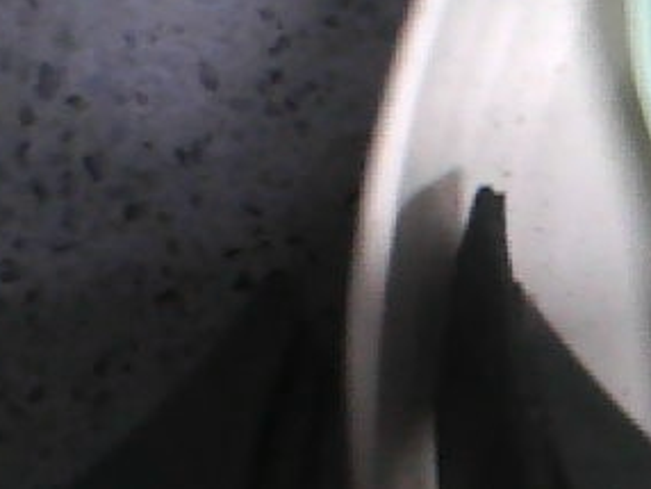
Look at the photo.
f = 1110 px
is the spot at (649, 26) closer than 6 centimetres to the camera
no

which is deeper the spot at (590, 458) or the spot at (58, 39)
spot at (58, 39)

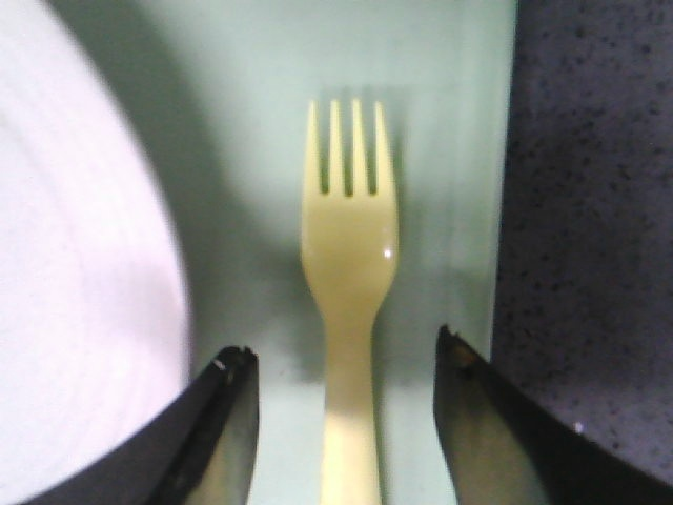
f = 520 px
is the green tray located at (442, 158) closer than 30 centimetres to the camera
yes

